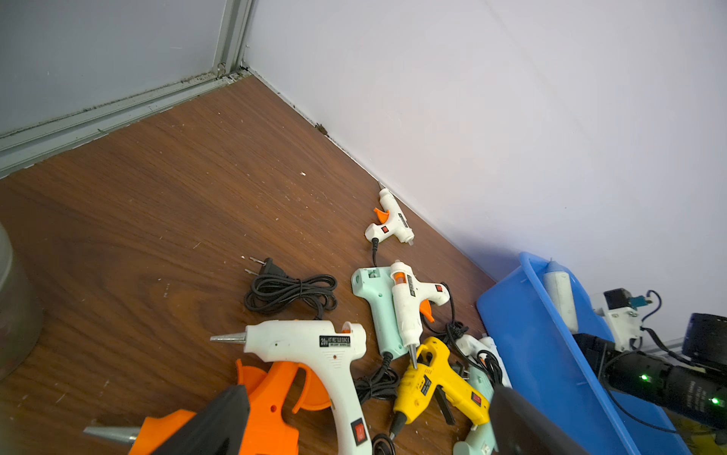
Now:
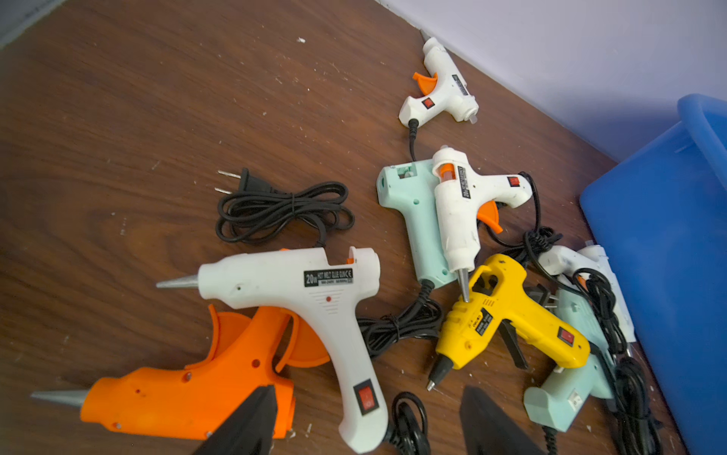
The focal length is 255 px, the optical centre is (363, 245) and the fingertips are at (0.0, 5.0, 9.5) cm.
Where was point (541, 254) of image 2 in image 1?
[457, 340]
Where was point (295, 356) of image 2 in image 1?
[307, 401]
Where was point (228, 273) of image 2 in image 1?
[269, 332]
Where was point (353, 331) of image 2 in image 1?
[349, 382]
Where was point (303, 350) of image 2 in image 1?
[312, 397]
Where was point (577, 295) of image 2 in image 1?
[480, 370]
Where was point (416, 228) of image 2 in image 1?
[380, 313]
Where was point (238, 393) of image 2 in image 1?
[261, 433]
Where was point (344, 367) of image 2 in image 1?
[343, 409]
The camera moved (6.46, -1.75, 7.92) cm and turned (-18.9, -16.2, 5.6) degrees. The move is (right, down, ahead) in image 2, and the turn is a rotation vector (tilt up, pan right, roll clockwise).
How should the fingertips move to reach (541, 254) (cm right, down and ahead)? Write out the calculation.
In image 1: (457, 340)
Lens distortion: small
With the camera's turn undone = (457, 340) rotated by (18.9, 16.2, -5.6) degrees = (548, 245)
Shift in y = 245 - 254 = -9 px, too small to triangulate
Depth ≈ 27.3 cm
Right of the camera = (x - centre x) · depth / focal length = (541 - 363) · 27.3 / 255 = 19.1 cm
Down from the camera = (y - centre y) · depth / focal length = (254 - 245) · 27.3 / 255 = 1.0 cm
From the fingertips = (right, down, depth) - fingertips = (19.1, 1.0, 27.3) - (0.0, 5.0, 9.5) = (19.1, -4.0, 17.8) cm
Would closing now pinch that exact spot? no
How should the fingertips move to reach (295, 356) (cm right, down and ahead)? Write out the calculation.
In image 1: (307, 401)
Lens distortion: small
With the camera's turn undone = (307, 401) rotated by (18.9, 16.2, -5.6) degrees = (392, 301)
Shift in x = 392 - 295 = 97 px
Pixels from centre = 392 - 363 = 29 px
Depth = (focal length · move right - pixels from centre · move ahead) / shift = (255 · 6.46 - 29 · 7.92) / 97 = (1647.3 - 229.68) / 97 = 1417.62 / 97 = 14.6 cm
Right of the camera ≈ -3.9 cm
Down from the camera ≈ 5.9 cm
From the fingertips = (right, down, depth) - fingertips = (-3.9, 5.9, 14.6) - (0.0, 5.0, 9.5) = (-3.9, 0.9, 5.1) cm
Would closing now pinch that exact spot? no
